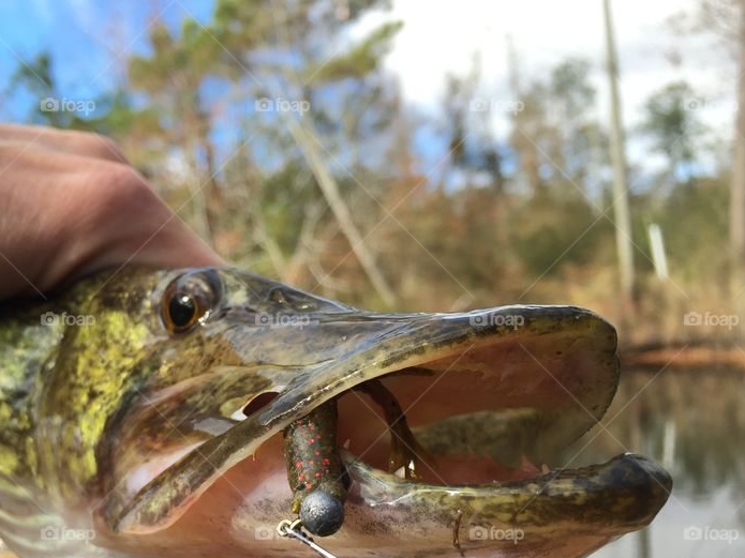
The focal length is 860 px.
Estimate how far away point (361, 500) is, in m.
0.159
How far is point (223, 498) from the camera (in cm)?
18.1
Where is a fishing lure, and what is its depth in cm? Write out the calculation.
Location: (327, 464)
Opposite edges: (291, 502), (399, 404)
Apparent size = √((399 - 291)² + (502 - 404)²) = 146 px
Physical size ≈ 2.7 cm
Depth = focal length · physical size / apparent size = 860 · 2.7 / 146 = 15.9 cm
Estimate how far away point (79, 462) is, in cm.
21.0
